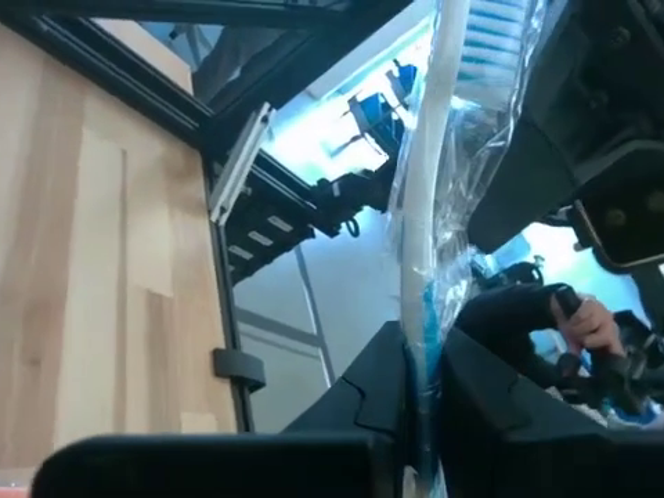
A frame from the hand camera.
Operator: Guess how far the spot at x=469, y=358 is from the lens. Give it in millimeters. Digits only.
Robot: 80
Operator: How much larger is the depth of the spot at x=100, y=31 than that of the spot at x=169, y=313, in millimeters? Digits only.
Robot: 101
Operator: Estimate the depth separation of the spot at x=303, y=320 relative to the spot at x=151, y=406. Give it in millimeters. Digits only.
Robot: 1939
